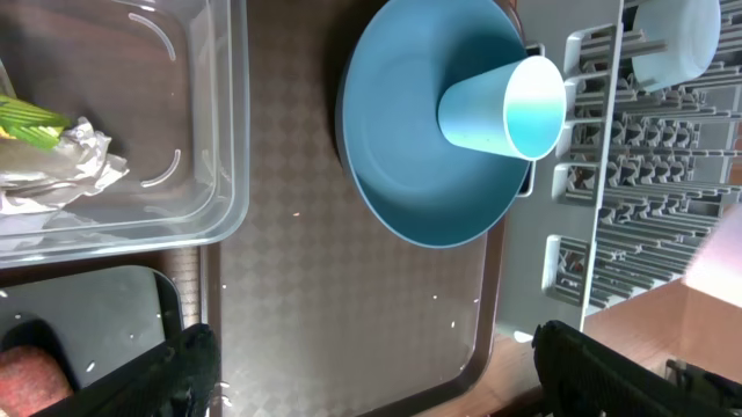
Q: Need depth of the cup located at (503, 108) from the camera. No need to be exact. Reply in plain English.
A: Looking through the camera, the cup located at (503, 108) is about 27 centimeters away.
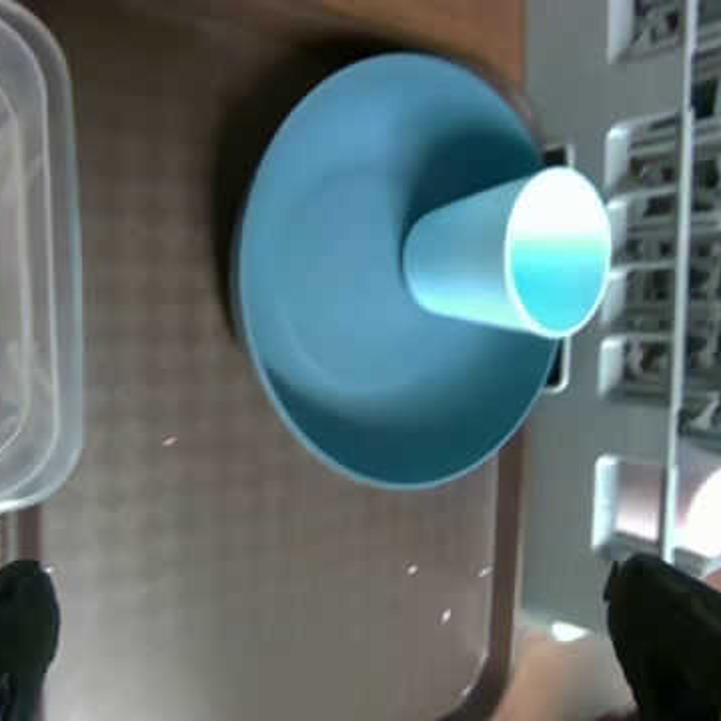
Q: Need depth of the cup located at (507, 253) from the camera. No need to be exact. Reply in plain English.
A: Looking through the camera, the cup located at (507, 253) is about 28 centimeters away.
